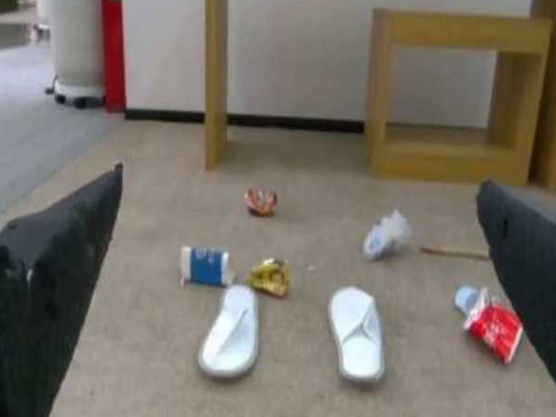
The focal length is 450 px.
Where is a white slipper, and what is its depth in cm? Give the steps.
Position in the image: (355, 317)
Endpoints: (335, 339), (381, 330)
Apparent size = √((381 − 335)² + (339 − 330)²) = 47 px
True size ≈ 9.3 cm
Distance from the camera = focal length × true size / apparent size = 450 × 9.3 / 47 = 89.0 cm
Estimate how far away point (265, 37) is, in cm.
218.3
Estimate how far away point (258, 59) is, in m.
2.204
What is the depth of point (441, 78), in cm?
214.2
